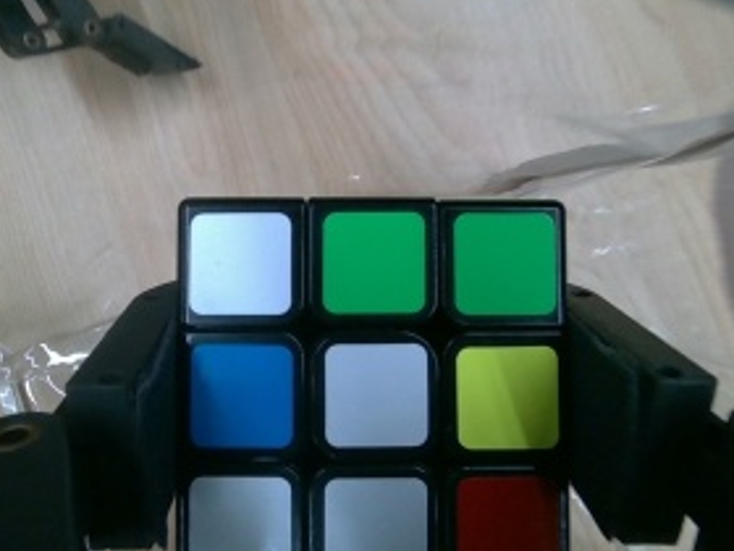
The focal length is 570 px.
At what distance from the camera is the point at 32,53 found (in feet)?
0.657

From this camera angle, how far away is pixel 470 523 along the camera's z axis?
0.258ft

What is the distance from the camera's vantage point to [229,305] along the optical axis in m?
0.078

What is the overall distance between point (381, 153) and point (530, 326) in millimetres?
197

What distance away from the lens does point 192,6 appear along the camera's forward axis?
0.841 feet

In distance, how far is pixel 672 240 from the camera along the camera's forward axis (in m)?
0.289

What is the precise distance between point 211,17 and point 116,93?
0.184 ft

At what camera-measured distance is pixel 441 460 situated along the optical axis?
79 mm

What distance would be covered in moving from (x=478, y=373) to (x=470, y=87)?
0.221 metres

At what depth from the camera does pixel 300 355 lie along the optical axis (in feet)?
0.255

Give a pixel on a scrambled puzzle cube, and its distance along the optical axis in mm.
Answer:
[373,389], 78 mm

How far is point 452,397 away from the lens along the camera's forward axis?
8.0 cm

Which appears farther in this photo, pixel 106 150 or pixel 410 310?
pixel 106 150

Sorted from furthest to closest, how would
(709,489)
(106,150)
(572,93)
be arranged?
(572,93) > (106,150) > (709,489)

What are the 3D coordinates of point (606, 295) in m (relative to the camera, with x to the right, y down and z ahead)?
(0.114, 0.009, 0.284)

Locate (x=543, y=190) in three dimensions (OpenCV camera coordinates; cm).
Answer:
(8.3, -4.0, 27.9)

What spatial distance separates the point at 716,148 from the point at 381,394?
28.1 centimetres

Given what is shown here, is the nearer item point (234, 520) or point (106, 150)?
point (234, 520)
